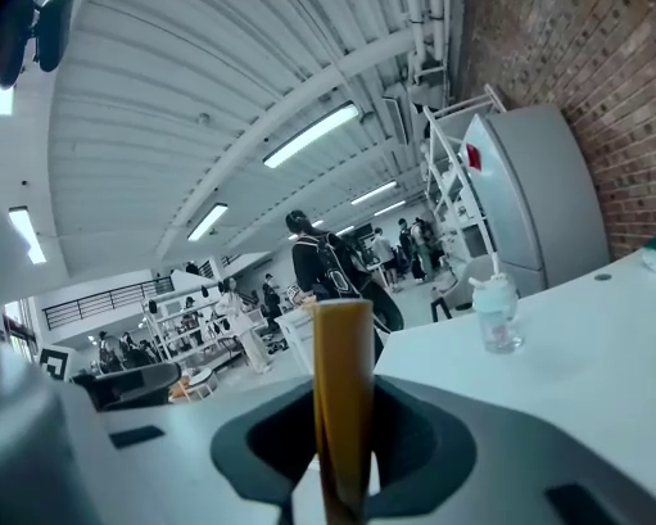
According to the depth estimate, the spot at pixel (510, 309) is 0.28 meters from the camera.
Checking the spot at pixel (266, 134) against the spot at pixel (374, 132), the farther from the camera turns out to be the spot at pixel (374, 132).
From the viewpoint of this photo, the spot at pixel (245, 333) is 2.92 meters away.
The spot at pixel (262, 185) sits 3.43 meters from the camera.
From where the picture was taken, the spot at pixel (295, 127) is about 2.33 meters away.
